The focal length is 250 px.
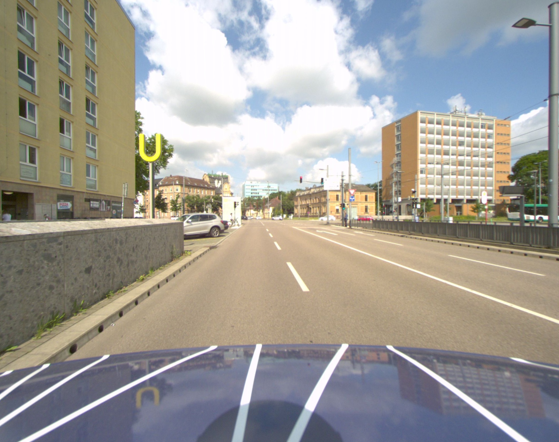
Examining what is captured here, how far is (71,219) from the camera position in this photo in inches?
705

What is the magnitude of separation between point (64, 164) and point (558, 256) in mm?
26674

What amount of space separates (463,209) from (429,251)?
88.0 m

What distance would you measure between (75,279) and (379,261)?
26.8 ft

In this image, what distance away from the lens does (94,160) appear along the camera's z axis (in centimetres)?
2017

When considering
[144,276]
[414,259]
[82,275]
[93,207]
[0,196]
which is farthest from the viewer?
[93,207]

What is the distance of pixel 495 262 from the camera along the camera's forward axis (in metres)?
9.15

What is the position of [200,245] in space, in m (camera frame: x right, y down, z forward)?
(-4.21, 1.31, 13.20)

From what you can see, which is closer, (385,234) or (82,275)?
(82,275)

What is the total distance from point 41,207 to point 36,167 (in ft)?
8.20

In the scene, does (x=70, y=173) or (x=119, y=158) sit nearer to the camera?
(x=70, y=173)

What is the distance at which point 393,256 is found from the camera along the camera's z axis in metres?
9.96

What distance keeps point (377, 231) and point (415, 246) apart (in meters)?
9.14

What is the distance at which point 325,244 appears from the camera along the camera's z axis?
13221mm

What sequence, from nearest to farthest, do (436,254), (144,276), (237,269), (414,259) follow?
(144,276), (237,269), (414,259), (436,254)

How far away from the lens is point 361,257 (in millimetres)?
9480

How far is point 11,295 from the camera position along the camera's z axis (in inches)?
101

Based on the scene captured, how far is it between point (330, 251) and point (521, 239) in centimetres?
757

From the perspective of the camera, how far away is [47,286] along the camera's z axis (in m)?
3.06

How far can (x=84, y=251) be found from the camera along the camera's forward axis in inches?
147

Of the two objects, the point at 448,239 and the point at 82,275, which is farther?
the point at 448,239

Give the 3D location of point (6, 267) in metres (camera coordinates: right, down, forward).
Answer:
(-2.94, 0.49, 2.51)

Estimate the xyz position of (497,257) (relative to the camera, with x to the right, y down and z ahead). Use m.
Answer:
(8.40, 1.40, 10.66)
